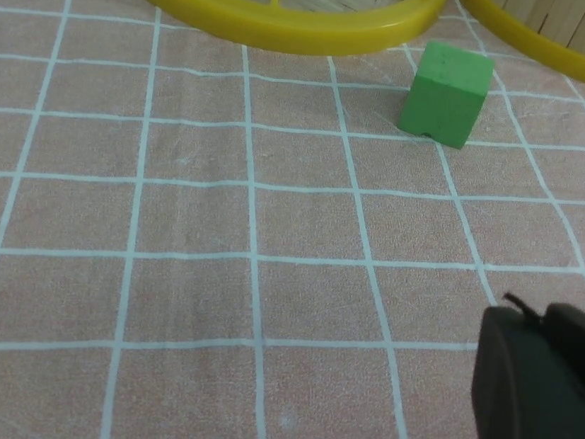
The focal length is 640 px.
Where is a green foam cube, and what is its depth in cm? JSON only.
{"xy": [446, 95], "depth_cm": 29.2}
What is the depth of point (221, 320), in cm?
22.4
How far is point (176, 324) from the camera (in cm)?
22.0
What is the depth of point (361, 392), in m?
0.21
